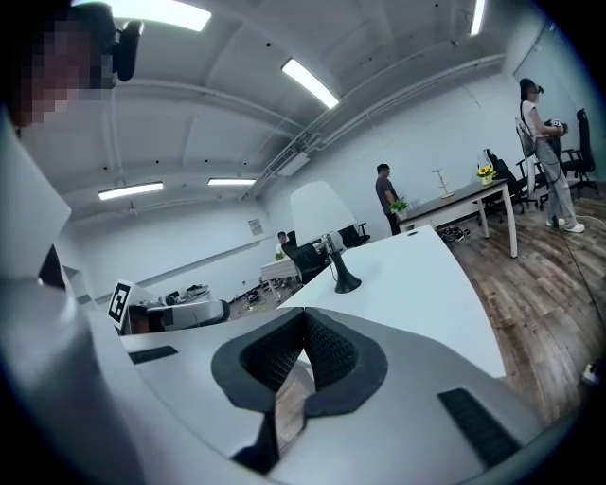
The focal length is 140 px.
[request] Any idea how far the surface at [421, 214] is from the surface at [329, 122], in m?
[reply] ~3.11 m
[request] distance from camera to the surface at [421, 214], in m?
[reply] ~1.07 m
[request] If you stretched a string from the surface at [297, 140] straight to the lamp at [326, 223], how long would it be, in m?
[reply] ~3.58 m
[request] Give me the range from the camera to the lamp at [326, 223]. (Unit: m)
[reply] ~0.40 m
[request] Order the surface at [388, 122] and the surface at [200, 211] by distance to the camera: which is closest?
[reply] the surface at [388, 122]
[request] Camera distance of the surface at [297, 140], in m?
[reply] ~3.12 m
